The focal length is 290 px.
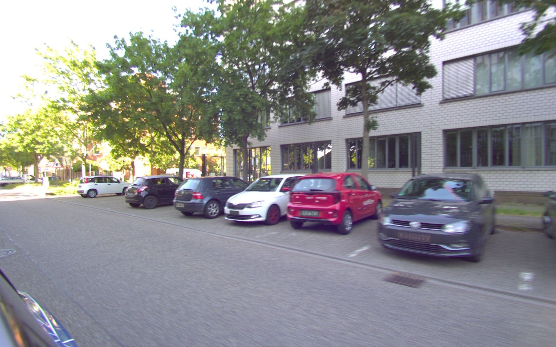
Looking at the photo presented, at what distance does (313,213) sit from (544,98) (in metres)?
12.8

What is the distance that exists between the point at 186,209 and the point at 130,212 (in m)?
4.72

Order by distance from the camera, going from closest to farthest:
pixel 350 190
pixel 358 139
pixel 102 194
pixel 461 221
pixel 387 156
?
1. pixel 461 221
2. pixel 350 190
3. pixel 387 156
4. pixel 358 139
5. pixel 102 194

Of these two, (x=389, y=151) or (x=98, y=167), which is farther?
(x=98, y=167)

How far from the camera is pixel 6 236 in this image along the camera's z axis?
7763mm

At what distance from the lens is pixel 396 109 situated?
16.9m

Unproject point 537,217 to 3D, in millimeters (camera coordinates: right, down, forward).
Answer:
(7536, 1261, 8261)

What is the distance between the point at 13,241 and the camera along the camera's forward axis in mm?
7068

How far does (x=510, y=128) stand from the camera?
13.5m

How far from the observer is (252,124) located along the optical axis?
1237cm

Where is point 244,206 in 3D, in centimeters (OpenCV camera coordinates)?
(-84, 93, 829)

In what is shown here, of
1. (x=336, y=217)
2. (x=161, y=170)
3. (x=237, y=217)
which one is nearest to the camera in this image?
(x=336, y=217)

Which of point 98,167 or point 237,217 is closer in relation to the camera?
point 237,217

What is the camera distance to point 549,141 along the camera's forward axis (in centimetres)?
1261

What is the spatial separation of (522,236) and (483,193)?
1.45 meters

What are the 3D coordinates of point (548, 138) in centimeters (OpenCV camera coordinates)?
(1200, -144, 1261)

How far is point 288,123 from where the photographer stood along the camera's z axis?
24236 millimetres

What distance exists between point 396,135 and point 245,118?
30.6 ft

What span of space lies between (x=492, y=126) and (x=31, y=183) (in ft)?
184

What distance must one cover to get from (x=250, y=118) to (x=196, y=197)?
443cm

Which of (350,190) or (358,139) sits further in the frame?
(358,139)

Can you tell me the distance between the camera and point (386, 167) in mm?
20370

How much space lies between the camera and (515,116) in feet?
43.1
